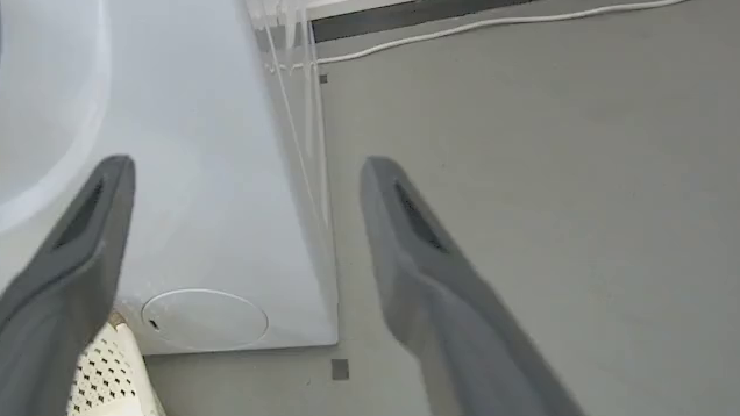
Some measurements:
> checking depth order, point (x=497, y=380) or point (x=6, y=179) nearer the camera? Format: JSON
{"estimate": "point (x=497, y=380)"}
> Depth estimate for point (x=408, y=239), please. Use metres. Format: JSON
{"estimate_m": 0.094}
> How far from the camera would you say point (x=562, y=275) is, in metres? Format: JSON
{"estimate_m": 0.627}
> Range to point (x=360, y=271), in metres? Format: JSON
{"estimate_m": 0.648}
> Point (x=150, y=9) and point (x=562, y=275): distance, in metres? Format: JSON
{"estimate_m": 0.493}
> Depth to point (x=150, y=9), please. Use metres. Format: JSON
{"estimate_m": 0.267}
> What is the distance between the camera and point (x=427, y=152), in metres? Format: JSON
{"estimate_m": 0.750}
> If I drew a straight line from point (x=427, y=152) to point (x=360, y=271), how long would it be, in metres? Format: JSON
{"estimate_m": 0.191}
